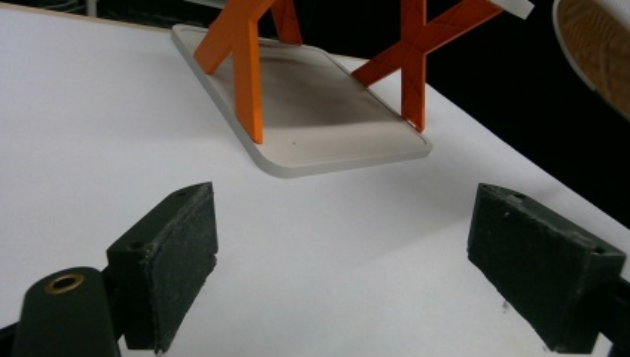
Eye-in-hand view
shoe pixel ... Not in view.
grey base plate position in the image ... (335, 127)
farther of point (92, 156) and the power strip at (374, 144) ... Not found.
